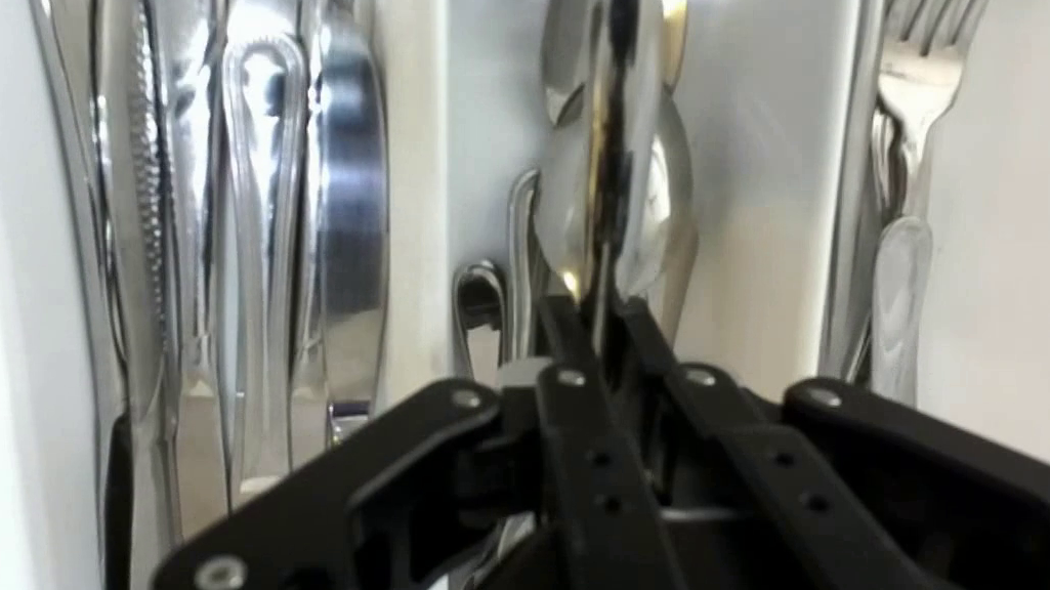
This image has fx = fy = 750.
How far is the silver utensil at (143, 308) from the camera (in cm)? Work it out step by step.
True size ≈ 1.2 cm
Endpoints: (112, 310), (164, 307)
Size in pixels = √((164 - 112)² + (310 - 307)²) = 52 px
Depth = focal length · true size / size in pixels = 750 · 1.2 / 52 = 17.3 cm
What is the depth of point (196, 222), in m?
0.189
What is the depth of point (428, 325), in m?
0.203
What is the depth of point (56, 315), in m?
0.178
